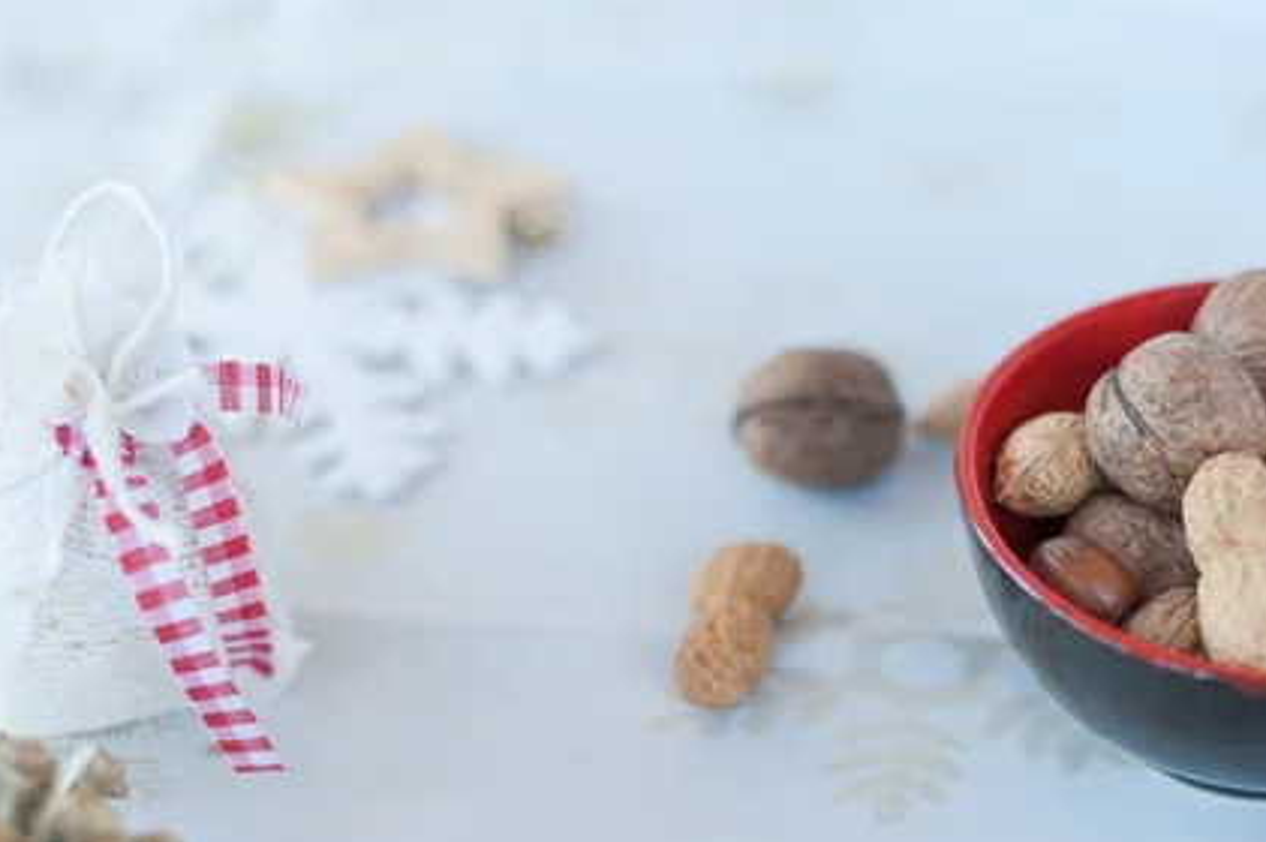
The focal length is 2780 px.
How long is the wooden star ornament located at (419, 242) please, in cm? 7.6 cm.
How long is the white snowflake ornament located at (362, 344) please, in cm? 9.6 cm.
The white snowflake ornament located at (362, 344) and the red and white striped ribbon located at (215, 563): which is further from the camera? The white snowflake ornament.
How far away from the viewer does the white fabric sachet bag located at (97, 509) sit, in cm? 56.2 cm.
